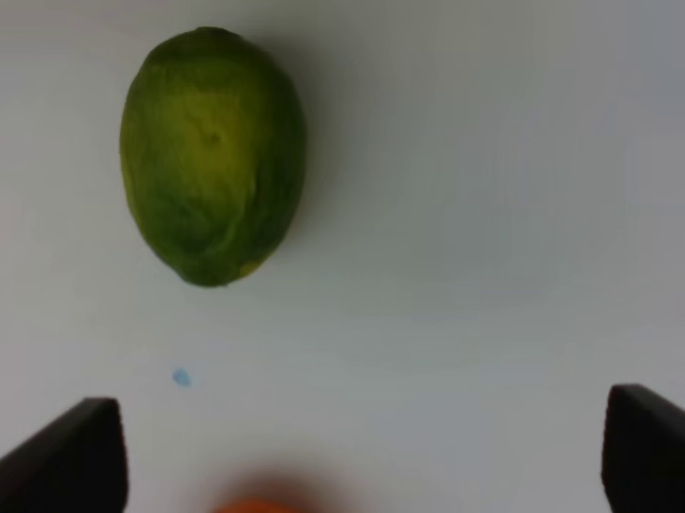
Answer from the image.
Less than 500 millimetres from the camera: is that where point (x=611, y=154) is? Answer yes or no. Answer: yes
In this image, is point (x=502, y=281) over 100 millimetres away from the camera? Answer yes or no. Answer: yes
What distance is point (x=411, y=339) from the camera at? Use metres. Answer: 0.262 metres
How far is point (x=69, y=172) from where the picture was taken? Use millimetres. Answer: 268 millimetres
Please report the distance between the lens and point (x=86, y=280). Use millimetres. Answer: 272 millimetres
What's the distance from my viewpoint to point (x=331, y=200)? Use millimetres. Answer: 259 millimetres
